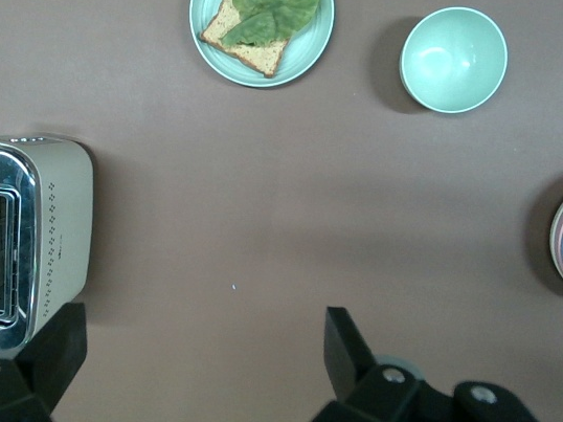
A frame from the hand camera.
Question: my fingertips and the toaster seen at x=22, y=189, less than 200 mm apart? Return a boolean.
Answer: false

